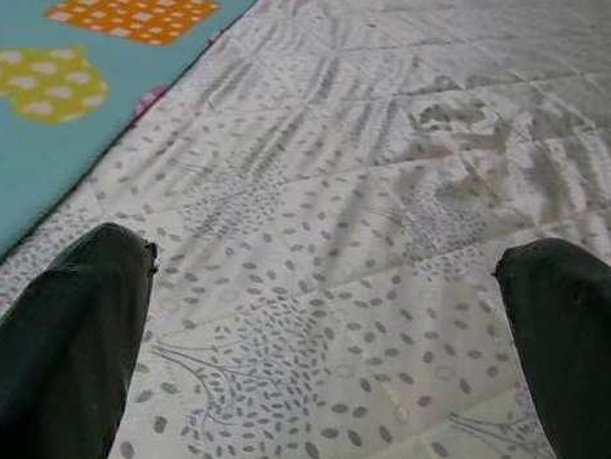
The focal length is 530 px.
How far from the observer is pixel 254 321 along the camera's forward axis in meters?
0.298

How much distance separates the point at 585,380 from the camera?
0.250 feet

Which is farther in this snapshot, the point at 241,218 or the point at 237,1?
the point at 237,1

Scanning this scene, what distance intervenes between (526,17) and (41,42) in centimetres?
64.8

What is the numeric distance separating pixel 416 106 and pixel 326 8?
221mm

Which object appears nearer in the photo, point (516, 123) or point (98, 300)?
point (98, 300)

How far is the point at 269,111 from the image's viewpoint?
457 mm

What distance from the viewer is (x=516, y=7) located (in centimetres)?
79.8

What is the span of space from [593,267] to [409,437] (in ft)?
0.691

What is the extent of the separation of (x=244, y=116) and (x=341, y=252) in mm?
163

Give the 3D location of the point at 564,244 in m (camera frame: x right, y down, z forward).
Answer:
(0.043, 0.003, 0.090)

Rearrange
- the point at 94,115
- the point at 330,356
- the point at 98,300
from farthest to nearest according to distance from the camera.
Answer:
the point at 94,115 > the point at 330,356 > the point at 98,300

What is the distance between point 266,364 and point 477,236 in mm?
195

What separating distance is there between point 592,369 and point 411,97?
1.575 ft

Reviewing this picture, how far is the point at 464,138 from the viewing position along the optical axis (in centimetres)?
48.8

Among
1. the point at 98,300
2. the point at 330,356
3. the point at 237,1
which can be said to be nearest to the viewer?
the point at 98,300

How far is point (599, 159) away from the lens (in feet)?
1.676

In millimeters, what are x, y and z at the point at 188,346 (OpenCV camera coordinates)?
(-62, 62, 277)

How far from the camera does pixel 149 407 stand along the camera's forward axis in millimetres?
250

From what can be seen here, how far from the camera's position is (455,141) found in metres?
0.483

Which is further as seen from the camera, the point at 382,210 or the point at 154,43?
the point at 154,43

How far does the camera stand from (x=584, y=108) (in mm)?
587

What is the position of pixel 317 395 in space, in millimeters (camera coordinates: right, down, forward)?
(6, 85, 272)
